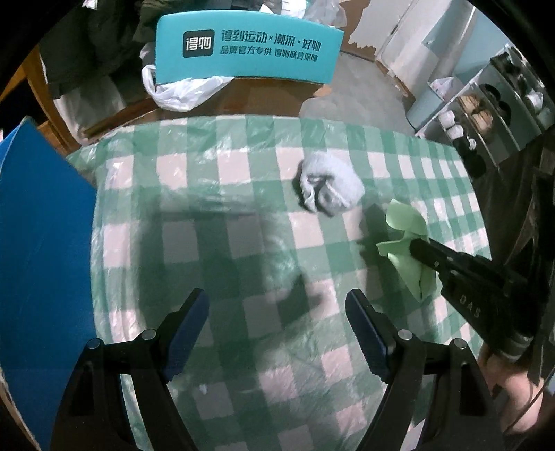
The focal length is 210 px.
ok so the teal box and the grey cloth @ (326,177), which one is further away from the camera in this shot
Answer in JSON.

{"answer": "teal box"}

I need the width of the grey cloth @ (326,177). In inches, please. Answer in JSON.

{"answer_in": 2.2}

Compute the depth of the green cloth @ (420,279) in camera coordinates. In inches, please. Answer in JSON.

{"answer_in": 6.3}

